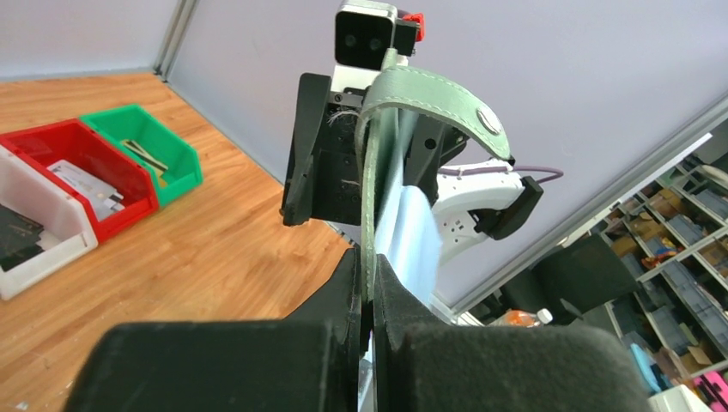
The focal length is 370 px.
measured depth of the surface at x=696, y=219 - 4711 mm.
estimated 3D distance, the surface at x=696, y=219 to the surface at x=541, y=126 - 5503 mm.
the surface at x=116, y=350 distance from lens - 32 mm.
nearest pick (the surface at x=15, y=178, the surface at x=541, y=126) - The surface at x=15, y=178.
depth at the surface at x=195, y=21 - 912 mm.
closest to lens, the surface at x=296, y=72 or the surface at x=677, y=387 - The surface at x=296, y=72.
